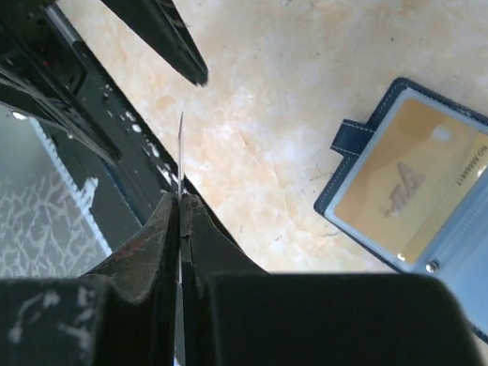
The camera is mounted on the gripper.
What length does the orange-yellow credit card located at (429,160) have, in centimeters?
8.5cm
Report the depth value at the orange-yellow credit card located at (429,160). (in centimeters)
23.0cm
